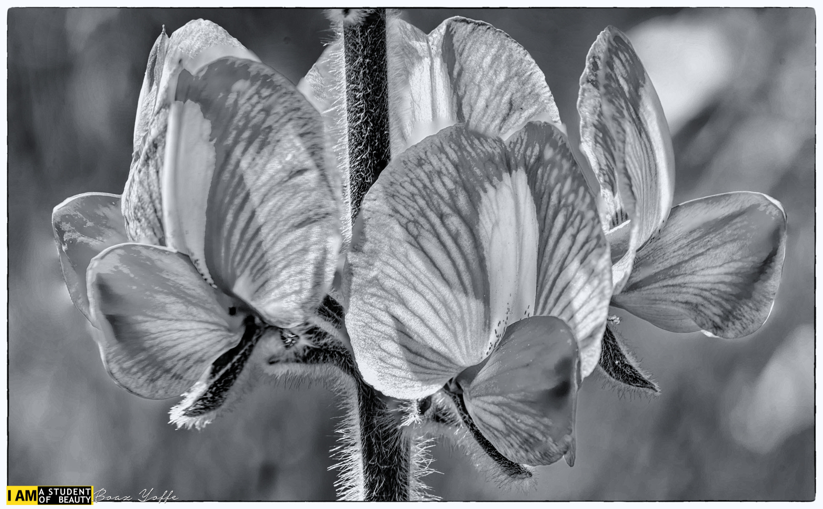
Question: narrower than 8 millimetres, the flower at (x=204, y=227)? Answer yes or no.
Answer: no

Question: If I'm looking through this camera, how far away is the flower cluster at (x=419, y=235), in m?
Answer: 0.069 metres

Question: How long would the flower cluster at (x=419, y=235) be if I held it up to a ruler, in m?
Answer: 0.050 metres

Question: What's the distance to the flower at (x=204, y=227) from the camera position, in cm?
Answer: 7.2 centimetres

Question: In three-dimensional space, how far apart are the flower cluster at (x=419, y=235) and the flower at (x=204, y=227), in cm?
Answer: 1.5 centimetres

